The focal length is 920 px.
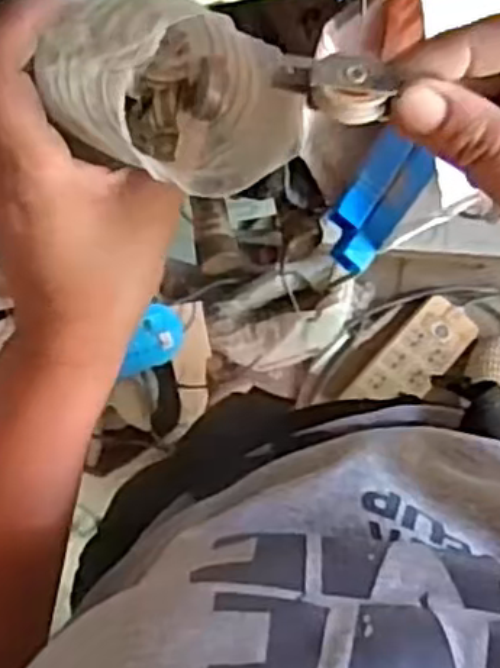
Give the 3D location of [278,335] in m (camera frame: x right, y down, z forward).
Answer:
(0.039, 0.001, 1.279)

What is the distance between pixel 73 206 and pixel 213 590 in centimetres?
15.7

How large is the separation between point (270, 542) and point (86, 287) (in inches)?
5.05

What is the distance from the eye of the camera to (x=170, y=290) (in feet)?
4.25

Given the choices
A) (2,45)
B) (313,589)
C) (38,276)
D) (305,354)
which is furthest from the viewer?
(305,354)

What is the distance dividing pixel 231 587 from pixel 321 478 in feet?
0.32

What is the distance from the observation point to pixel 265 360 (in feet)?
4.21

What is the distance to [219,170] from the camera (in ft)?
1.03

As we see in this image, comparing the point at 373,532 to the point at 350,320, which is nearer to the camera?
the point at 373,532

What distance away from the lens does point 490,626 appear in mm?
262

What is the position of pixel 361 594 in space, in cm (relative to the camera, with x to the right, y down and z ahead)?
(3.2, 7.6, 27.5)

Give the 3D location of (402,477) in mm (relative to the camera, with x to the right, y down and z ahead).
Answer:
(59, 56, 366)

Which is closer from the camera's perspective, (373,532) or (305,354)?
(373,532)

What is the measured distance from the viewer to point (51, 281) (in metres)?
0.36

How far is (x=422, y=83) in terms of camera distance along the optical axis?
0.894ft

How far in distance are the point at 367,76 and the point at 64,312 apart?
15.5 cm

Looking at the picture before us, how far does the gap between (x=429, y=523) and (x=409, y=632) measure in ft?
0.32

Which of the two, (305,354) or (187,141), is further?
(305,354)

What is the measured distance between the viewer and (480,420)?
445mm

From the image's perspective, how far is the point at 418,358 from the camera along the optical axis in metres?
1.31

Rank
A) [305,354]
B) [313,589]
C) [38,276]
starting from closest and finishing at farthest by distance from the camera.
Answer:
1. [313,589]
2. [38,276]
3. [305,354]

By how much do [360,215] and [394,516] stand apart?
1.078 feet

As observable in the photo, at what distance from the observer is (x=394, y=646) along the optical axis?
248 millimetres
